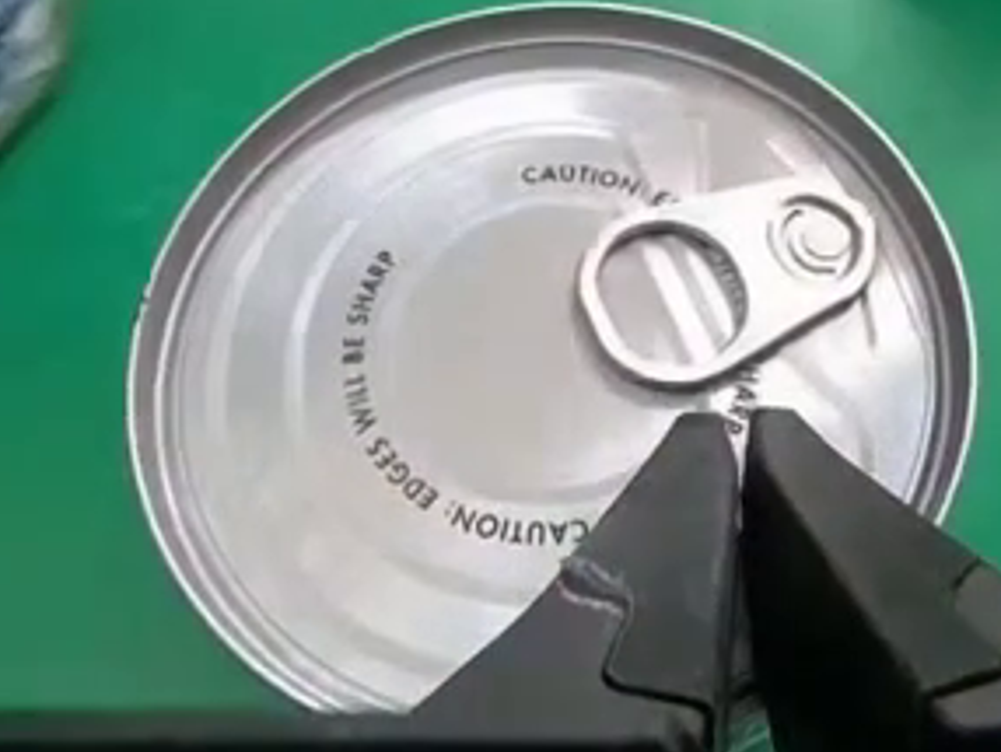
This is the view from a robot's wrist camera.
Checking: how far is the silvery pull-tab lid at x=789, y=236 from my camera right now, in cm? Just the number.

12.0

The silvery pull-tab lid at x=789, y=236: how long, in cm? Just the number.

3.2

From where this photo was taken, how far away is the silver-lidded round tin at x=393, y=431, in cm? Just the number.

11.4

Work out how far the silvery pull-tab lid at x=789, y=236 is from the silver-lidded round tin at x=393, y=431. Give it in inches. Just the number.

1.8

